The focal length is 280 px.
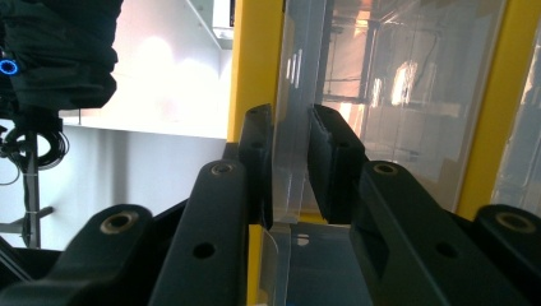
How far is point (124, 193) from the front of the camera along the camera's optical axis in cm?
159.4

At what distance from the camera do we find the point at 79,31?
46.15 inches

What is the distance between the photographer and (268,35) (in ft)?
0.30

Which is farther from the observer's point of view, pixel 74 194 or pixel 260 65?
pixel 74 194

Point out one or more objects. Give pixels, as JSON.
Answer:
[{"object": "clear plastic drawer handle", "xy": [291, 128]}]

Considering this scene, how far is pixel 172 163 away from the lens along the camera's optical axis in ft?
5.21

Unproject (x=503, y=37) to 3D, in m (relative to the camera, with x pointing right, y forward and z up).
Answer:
(0.088, 0.104, 0.044)

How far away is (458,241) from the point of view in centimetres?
5.7

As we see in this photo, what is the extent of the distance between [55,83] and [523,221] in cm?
155.7

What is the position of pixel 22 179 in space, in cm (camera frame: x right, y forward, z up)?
(-119.8, 132.7, -12.6)

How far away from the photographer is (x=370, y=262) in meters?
0.08

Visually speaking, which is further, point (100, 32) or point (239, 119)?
point (100, 32)

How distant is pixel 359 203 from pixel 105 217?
0.07m

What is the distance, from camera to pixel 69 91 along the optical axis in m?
1.25

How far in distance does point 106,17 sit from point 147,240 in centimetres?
153.5

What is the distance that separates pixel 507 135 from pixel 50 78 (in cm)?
155.0

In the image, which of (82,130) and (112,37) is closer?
(112,37)

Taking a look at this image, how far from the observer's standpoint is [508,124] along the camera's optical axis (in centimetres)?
10.2
